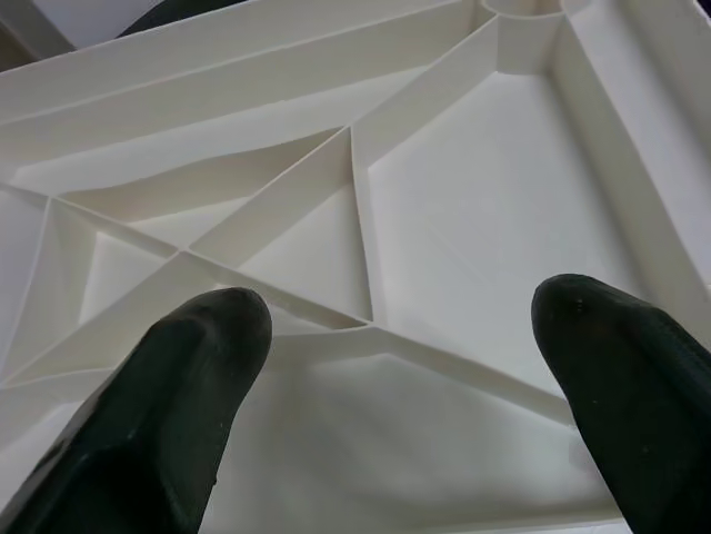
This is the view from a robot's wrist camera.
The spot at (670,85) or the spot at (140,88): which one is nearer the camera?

The spot at (670,85).

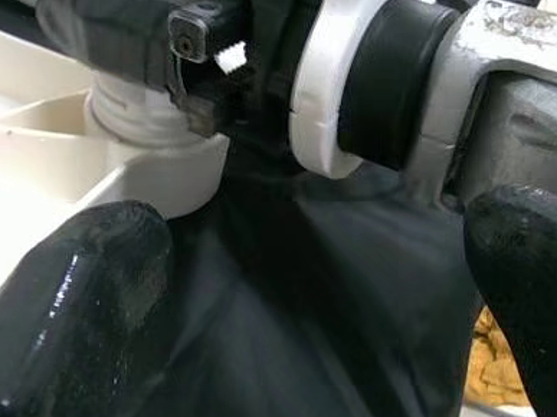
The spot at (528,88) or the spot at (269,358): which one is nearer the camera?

The spot at (528,88).

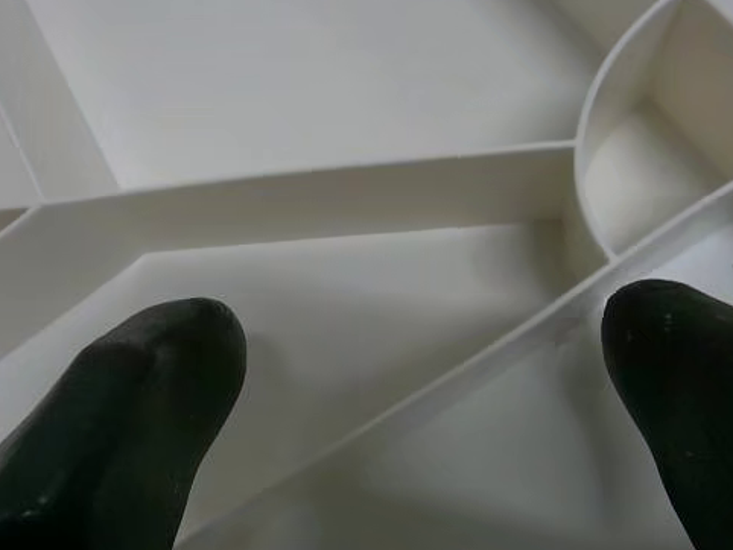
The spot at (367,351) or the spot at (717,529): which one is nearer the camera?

The spot at (717,529).

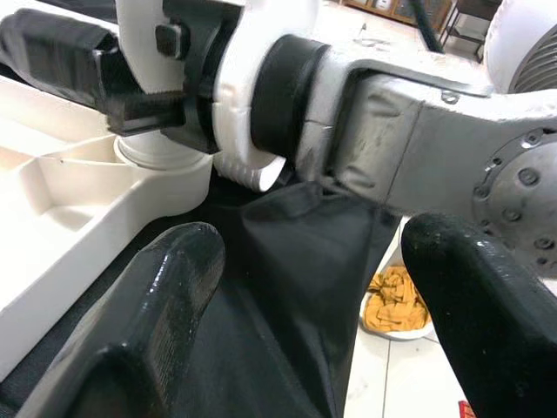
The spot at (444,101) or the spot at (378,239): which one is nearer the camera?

The spot at (444,101).

